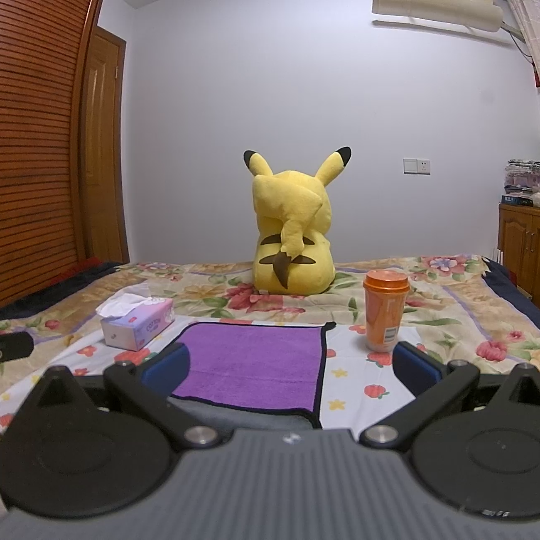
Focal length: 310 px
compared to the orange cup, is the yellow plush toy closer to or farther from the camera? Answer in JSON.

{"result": "farther"}

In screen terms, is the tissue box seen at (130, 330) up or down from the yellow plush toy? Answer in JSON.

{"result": "down"}

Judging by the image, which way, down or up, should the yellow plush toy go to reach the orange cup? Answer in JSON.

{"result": "down"}

